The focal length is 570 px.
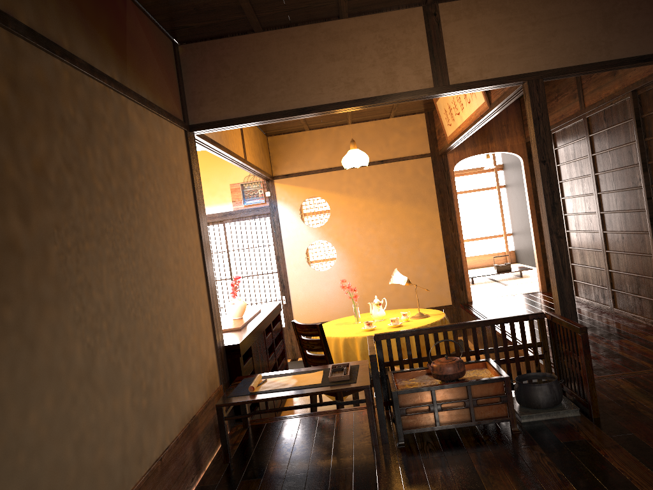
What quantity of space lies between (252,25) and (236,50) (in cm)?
23

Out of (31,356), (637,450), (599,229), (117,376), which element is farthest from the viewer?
(599,229)

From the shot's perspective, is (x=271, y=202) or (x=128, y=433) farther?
(x=271, y=202)

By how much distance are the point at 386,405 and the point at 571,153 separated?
12.6 feet

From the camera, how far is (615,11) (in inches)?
144

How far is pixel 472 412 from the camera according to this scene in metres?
3.06

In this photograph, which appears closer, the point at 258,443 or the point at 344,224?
the point at 258,443

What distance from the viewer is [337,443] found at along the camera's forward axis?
324 cm

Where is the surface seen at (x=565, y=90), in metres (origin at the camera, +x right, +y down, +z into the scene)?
(2.53, -1.46, 5.98)

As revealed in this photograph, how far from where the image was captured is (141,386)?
246cm

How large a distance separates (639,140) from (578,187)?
4.75 ft

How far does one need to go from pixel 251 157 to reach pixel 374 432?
12.3 feet

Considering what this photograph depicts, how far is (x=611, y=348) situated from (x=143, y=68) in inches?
154

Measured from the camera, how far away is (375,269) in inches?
300

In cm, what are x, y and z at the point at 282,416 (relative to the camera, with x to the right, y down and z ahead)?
(-30, 129, 386)

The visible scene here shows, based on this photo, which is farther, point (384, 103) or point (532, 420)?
point (384, 103)

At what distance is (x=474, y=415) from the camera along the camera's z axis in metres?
3.06

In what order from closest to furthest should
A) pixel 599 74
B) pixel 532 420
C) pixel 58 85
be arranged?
pixel 58 85 → pixel 532 420 → pixel 599 74

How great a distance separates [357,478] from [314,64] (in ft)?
8.29

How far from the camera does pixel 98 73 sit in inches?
96.5

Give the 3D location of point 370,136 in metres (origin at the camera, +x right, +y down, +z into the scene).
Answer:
(0.59, -1.24, 7.62)

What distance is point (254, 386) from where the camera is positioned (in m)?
3.33

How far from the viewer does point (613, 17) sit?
3.66 m
